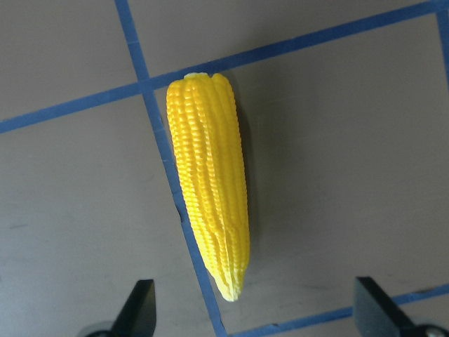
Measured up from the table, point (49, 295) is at 0.0 centimeters.
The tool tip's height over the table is 12.2 centimeters.
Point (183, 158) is 3.8 centimeters above the table.
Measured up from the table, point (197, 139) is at 4.4 centimeters.
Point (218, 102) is 4.2 centimeters above the table.
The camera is 27.0 centimeters above the table.
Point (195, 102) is 4.6 centimeters above the table.
